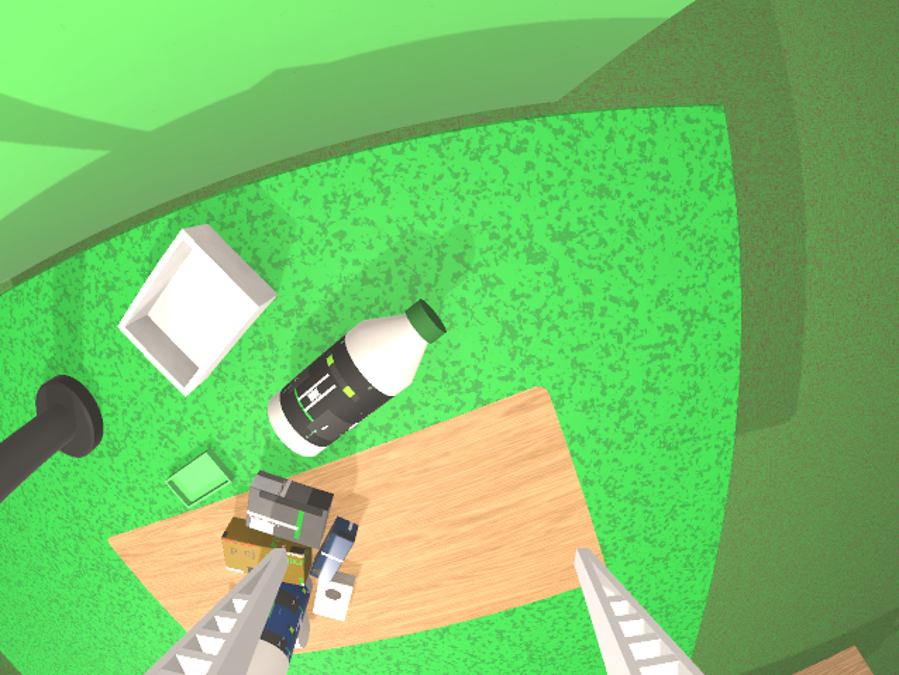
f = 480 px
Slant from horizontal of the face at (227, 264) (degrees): 89
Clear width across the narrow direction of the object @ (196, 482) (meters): 0.034
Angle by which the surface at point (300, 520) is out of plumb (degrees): 90
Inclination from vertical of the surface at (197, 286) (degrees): 90
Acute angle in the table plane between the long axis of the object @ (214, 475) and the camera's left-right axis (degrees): 32
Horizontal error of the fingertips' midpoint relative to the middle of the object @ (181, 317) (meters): 0.199
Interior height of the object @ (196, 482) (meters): 0.008
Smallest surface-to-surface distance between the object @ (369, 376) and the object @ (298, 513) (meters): 0.061
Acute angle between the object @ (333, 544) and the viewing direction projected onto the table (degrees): 28
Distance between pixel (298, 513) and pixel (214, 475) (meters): 0.098
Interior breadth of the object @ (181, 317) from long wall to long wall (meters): 0.073
